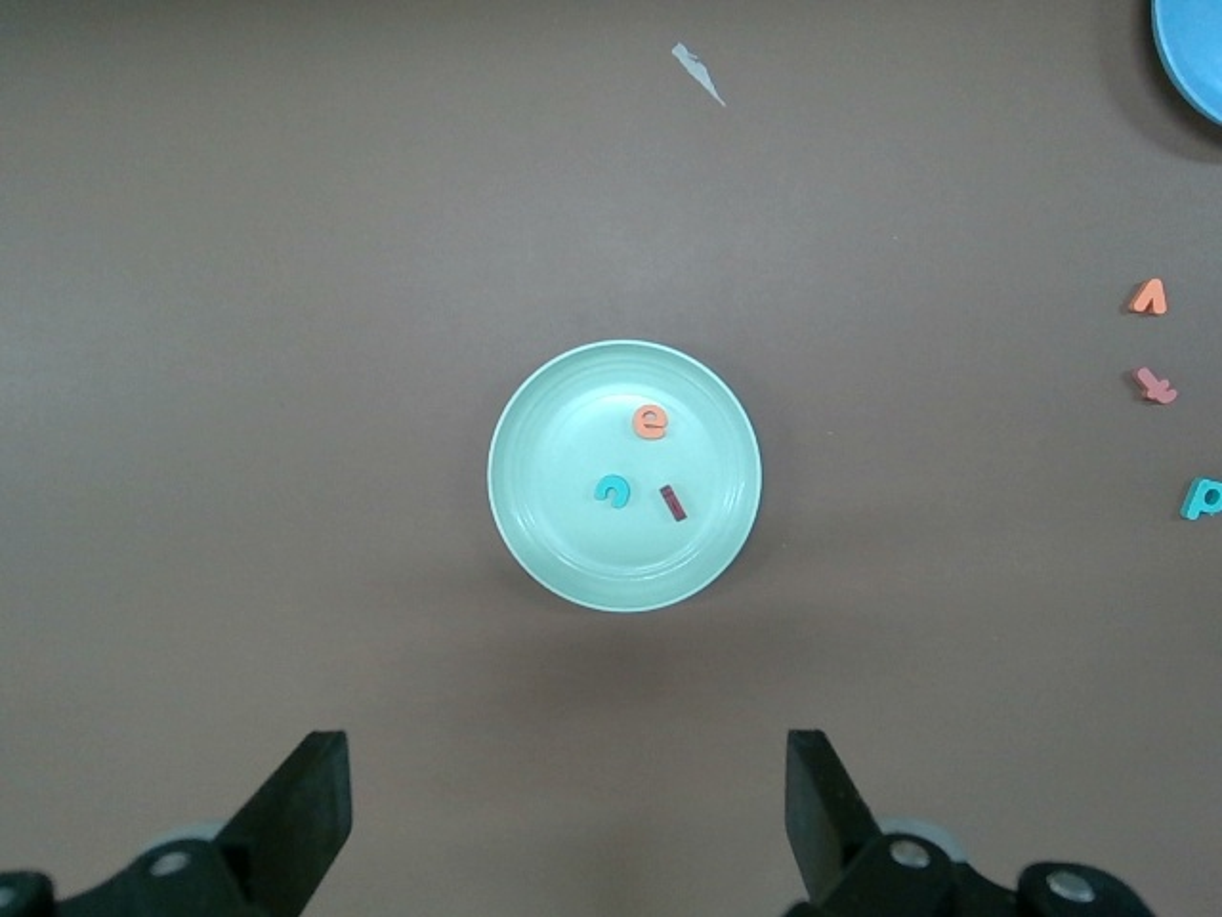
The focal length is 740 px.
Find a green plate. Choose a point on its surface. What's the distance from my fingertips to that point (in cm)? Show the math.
Where the fingertips would meet: pixel (570, 746), depth ≈ 16.4 cm
Green plate: pixel (566, 434), depth ≈ 55.1 cm
Forward = object depth − fingertip depth = 55.1 − 16.4 = 38.7 cm
Right of the fingertips ≈ -2.7 cm
Down from the fingertips ≈ -8.6 cm
Total distance = √(forward² + right² + down²) = √(38.7² + (-2.7)² + (-8.6)²) = 39.7 cm
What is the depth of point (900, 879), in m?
0.099
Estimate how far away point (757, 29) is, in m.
0.521
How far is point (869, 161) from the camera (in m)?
0.527
